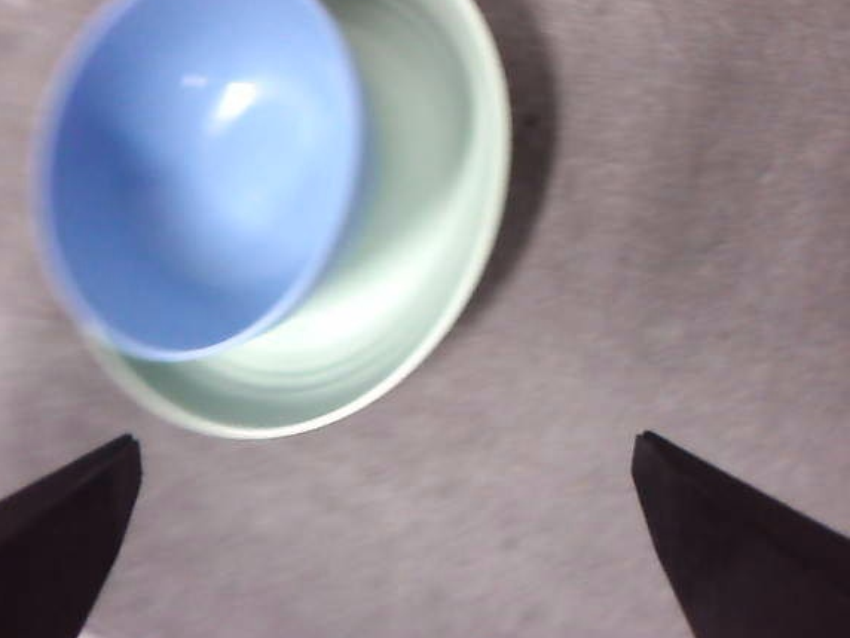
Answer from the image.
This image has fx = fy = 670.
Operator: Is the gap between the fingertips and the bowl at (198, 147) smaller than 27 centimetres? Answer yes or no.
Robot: yes
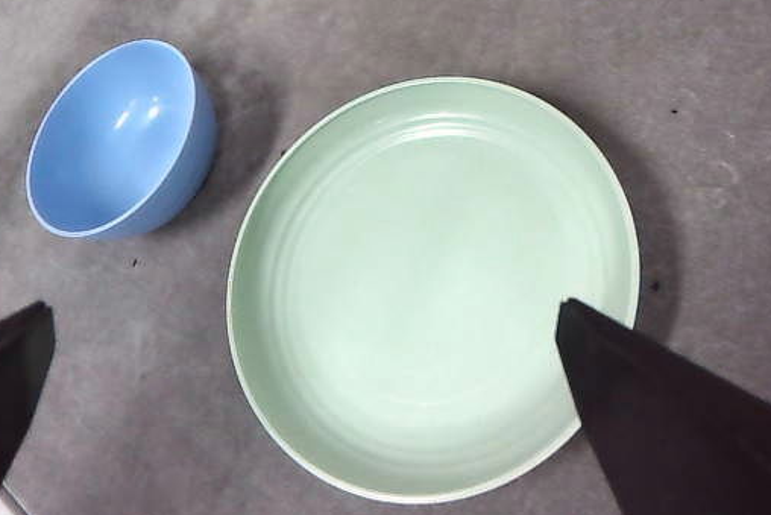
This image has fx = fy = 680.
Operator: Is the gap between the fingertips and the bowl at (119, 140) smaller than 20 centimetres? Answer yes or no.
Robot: no
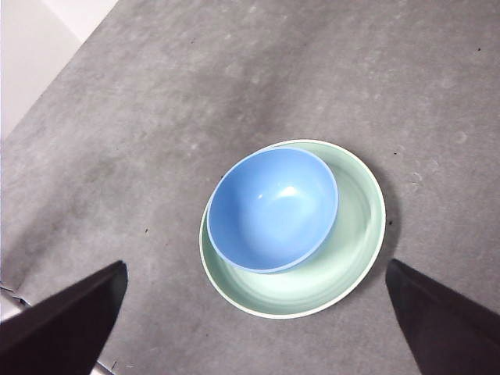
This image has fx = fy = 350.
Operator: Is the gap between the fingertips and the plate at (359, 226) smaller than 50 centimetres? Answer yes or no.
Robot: yes
